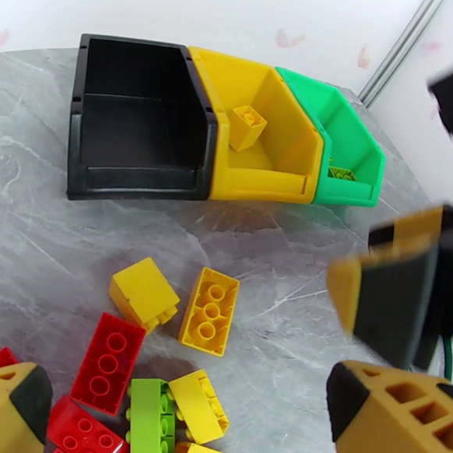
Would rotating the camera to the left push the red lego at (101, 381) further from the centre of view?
No.

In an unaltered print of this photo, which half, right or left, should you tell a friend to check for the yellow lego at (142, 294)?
Left.

